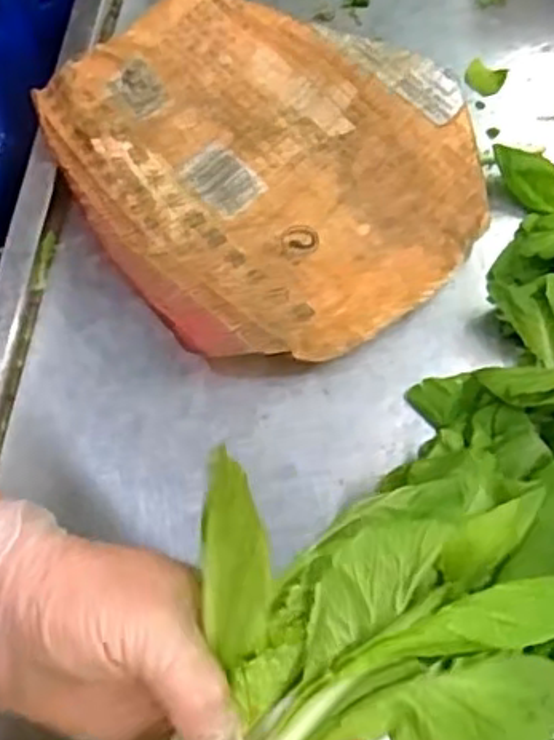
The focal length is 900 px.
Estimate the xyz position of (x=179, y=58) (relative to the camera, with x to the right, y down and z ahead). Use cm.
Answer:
(-6.6, -21.3, 60.4)

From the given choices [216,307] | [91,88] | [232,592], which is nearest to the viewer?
[232,592]

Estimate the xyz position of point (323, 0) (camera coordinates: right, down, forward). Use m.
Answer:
(0.034, -0.269, 0.638)

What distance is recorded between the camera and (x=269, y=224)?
0.59 m

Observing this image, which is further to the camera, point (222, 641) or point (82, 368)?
point (82, 368)

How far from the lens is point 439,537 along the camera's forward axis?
1.106 ft

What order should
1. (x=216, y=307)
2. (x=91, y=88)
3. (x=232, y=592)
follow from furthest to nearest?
1. (x=91, y=88)
2. (x=216, y=307)
3. (x=232, y=592)

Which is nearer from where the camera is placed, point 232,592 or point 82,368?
point 232,592

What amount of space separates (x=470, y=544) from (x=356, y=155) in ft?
1.05

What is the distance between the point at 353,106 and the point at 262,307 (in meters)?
0.16

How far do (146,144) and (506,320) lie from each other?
0.26 meters

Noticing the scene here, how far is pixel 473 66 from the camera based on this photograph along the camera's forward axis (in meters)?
0.62

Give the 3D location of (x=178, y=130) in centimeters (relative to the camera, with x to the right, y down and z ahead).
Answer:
(-6.6, -16.1, 59.6)

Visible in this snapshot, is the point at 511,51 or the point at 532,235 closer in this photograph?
the point at 532,235

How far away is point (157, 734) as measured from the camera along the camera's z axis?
0.38 metres

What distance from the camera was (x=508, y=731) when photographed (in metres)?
0.32

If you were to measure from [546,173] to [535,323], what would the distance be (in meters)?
0.11

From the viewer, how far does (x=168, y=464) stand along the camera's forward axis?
53.7cm

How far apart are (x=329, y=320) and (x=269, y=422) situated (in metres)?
0.07

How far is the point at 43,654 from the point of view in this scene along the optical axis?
0.34 m

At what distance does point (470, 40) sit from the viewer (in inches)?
25.14

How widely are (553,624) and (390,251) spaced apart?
11.62 inches

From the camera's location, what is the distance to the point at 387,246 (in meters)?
0.58
